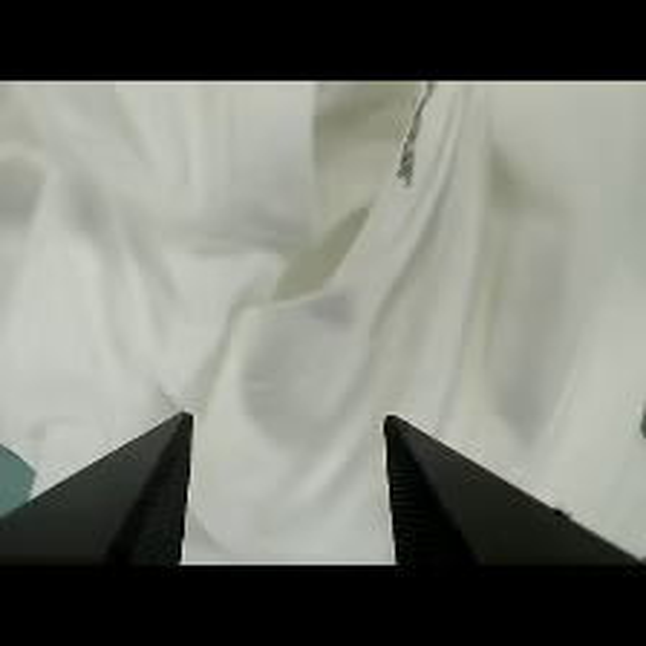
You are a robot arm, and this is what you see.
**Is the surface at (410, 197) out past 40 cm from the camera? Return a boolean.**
False

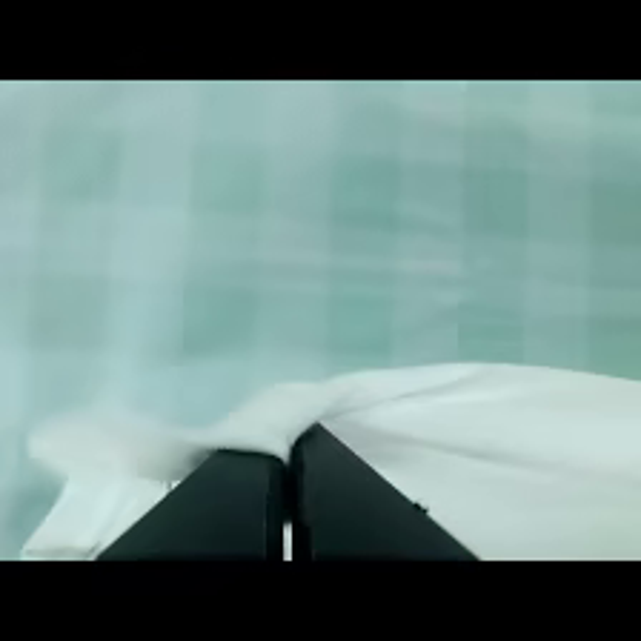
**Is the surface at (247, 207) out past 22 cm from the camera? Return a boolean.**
True

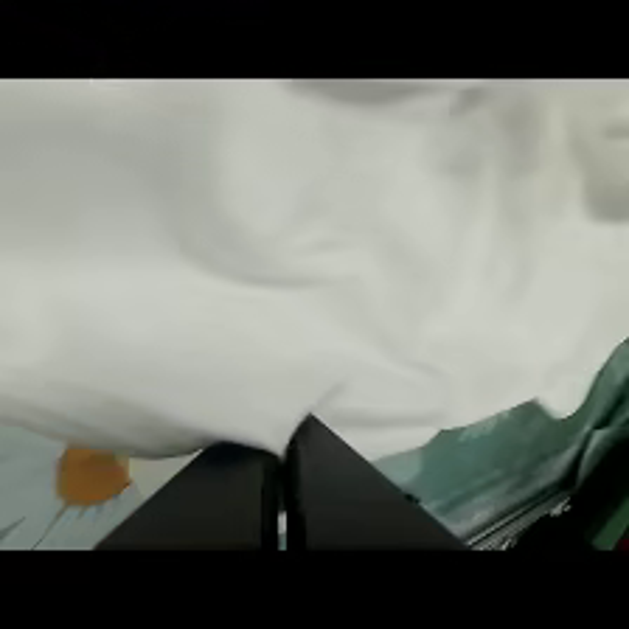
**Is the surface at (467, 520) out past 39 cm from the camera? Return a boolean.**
True

